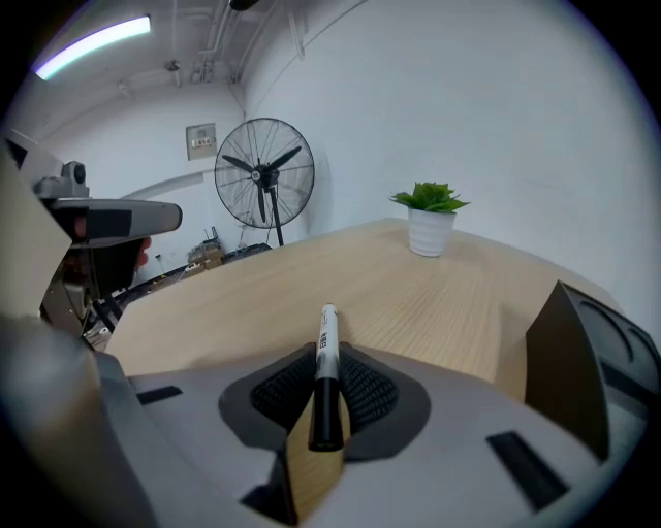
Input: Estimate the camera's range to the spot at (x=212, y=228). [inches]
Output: Roughly 78.8 in.
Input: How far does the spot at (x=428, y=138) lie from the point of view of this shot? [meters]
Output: Roughly 0.441 m.
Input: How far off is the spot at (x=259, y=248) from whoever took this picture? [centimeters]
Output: Its depth is about 240.3 cm.
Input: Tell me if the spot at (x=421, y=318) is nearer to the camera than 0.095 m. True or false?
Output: false
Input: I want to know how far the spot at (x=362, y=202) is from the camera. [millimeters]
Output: Looks like 805 mm.
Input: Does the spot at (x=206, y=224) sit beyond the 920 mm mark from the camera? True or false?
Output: true
